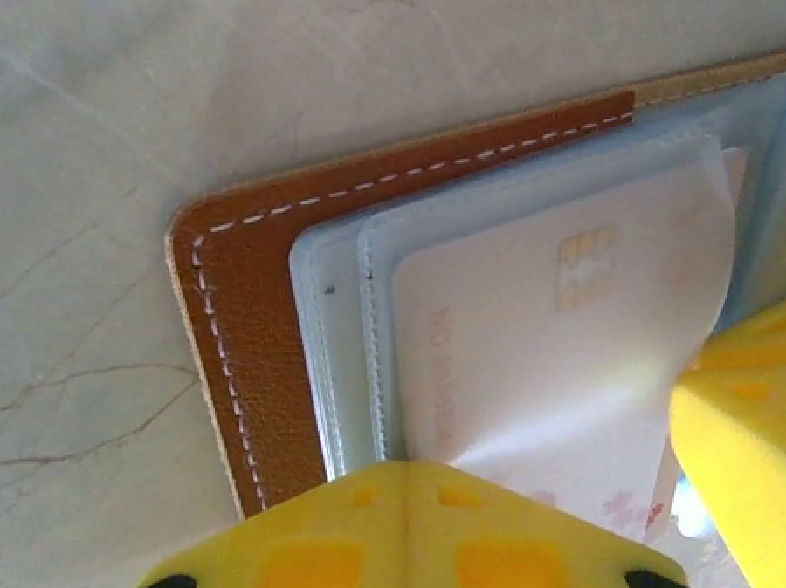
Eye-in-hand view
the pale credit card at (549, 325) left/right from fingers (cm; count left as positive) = -1.9
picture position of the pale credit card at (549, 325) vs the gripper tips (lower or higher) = higher
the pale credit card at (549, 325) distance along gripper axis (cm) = 1.0
